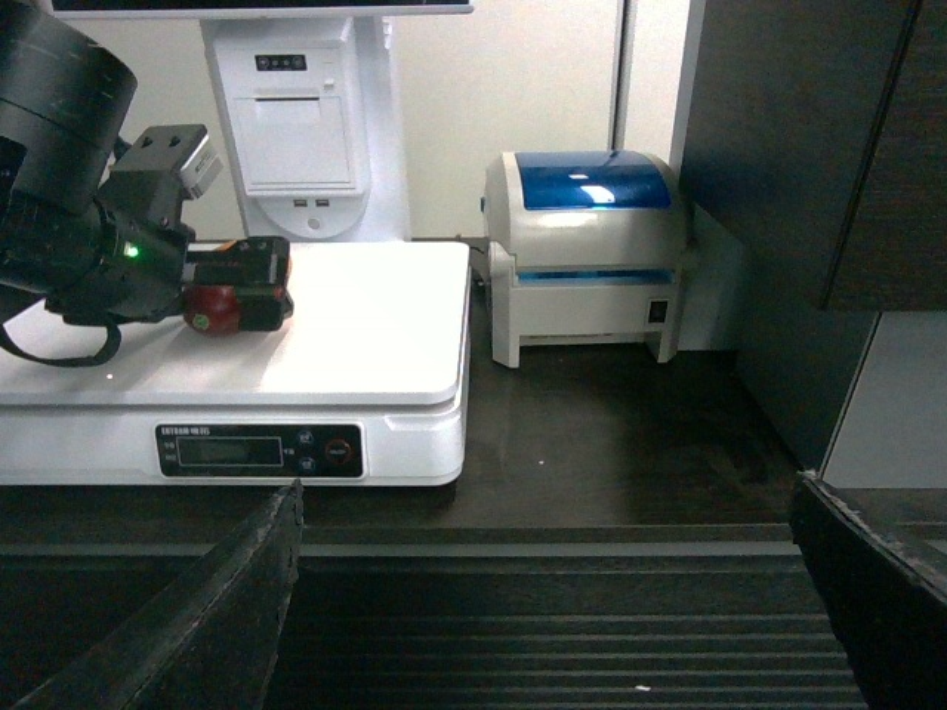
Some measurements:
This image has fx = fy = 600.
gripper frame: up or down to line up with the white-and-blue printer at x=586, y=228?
You'd move down.
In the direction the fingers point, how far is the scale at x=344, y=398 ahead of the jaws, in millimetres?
Approximately 230 millimetres.
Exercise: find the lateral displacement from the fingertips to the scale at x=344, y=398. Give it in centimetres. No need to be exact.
It comes to 10 centimetres left.
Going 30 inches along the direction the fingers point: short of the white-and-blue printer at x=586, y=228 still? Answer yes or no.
no
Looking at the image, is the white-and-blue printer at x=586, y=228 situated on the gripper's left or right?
Right, that's it.
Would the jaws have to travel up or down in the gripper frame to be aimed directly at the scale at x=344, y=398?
You'd move down.
